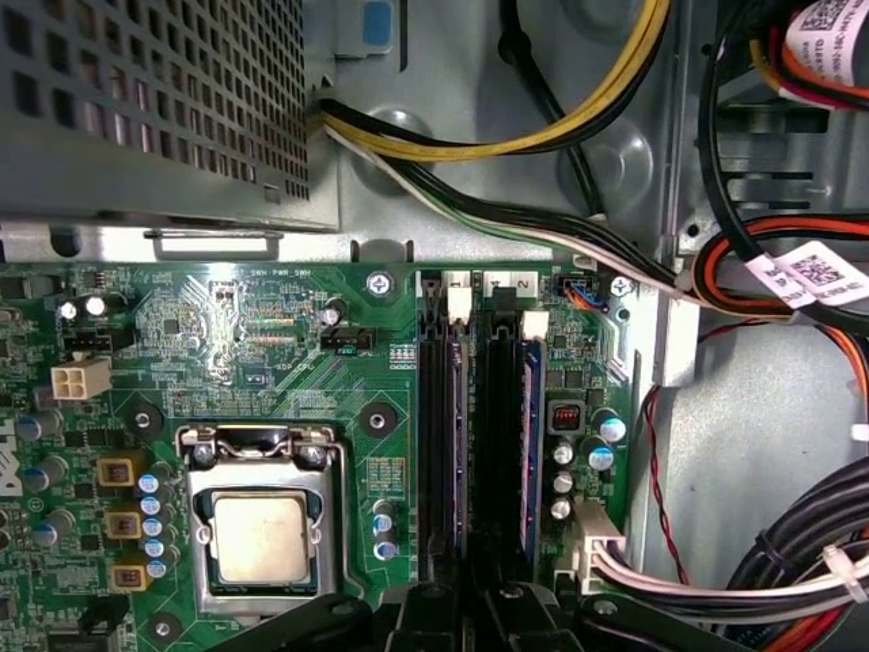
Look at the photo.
[INFO] true width of the processor socket: 3.0 centimetres
[INFO] the processor socket distance to camera: 17.1 centimetres
